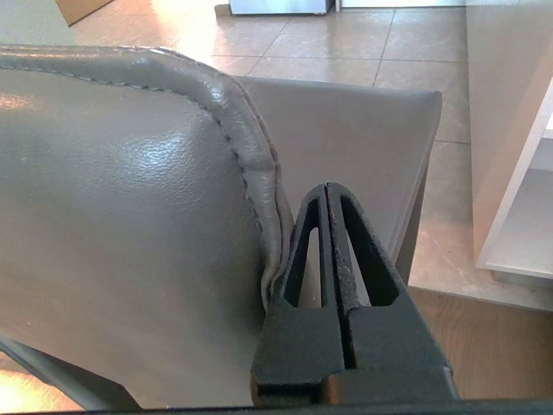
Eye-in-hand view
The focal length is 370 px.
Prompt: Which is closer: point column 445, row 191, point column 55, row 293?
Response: Point column 55, row 293 is closest.

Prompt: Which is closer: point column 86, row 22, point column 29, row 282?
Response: Point column 29, row 282 is closest.

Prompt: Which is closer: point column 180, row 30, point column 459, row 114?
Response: Point column 459, row 114 is closest.

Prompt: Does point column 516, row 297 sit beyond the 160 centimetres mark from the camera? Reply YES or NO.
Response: NO

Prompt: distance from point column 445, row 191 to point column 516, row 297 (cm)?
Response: Best guess: 37.1 centimetres.

